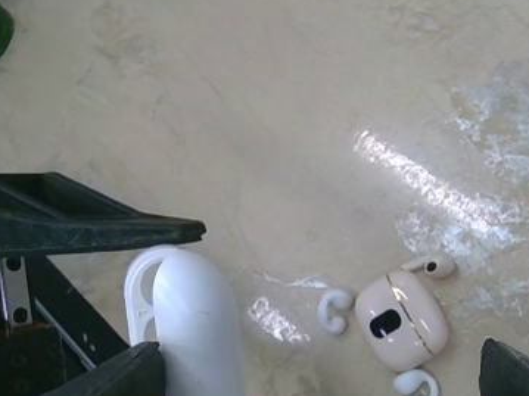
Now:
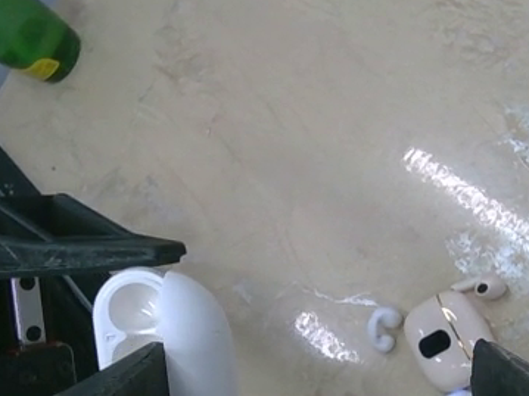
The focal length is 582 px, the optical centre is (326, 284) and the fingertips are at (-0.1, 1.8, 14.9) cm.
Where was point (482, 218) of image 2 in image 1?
[430, 197]
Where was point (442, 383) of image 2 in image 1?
[394, 363]
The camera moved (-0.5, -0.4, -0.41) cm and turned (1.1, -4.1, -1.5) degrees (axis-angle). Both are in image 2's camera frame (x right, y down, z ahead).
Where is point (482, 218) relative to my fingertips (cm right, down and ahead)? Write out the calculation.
In image 1: (430, 197)
Lens distortion: small
Corrected for the turn = (430, 197) rotated by (-1.1, 4.1, 1.5) degrees = (475, 210)
Disparity in y = 210 - 218 = -8 px, too small to triangulate
Estimated depth ≈ 34.7 cm
Right of the camera = (x - centre x) · depth / focal length = (482 - 326) · 34.7 / 582 = 9.3 cm
Down from the camera = (y - centre y) · depth / focal length = (218 - 284) · 34.7 / 582 = -3.9 cm
From the fingertips = (right, down, depth) - fingertips = (9.3, -3.9, 34.7) - (-0.1, 1.8, 14.9) = (9.4, -5.7, 19.8) cm
Would closing now pinch that exact spot? no
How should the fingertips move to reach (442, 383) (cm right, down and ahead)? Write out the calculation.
In image 1: (394, 363)
Lens distortion: small
Corrected for the turn = (394, 363) rotated by (-1.1, 4.1, 1.5) degrees = (435, 378)
Disparity in x = 435 - 442 = -7 px, too small to triangulate
Estimated depth ≈ 32.0 cm
Right of the camera = (x - centre x) · depth / focal length = (442 - 326) · 32.0 / 582 = 6.4 cm
Down from the camera = (y - centre y) · depth / focal length = (383 - 284) · 32.0 / 582 = 5.4 cm
From the fingertips = (right, down, depth) - fingertips = (6.4, 5.4, 32.0) - (-0.1, 1.8, 14.9) = (6.5, 3.6, 17.1) cm
Would closing now pinch that exact spot? no
